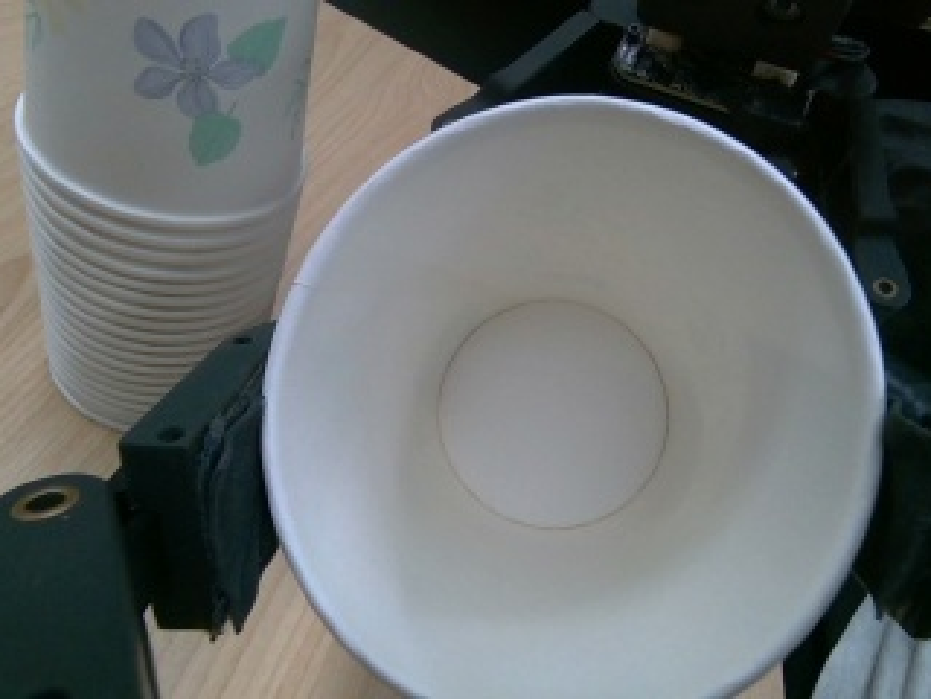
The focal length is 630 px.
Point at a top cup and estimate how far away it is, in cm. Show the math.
Location: (164, 80)
Edges: (27, 107), (304, 107)
Apparent size = 304 - 27 = 277 px
True size ~ 6.2 cm
Distance = focal length * true size / apparent size = 630 * 6.2 / 277 = 14.1 cm
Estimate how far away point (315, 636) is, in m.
0.20
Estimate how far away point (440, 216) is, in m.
0.09
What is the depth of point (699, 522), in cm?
9.1
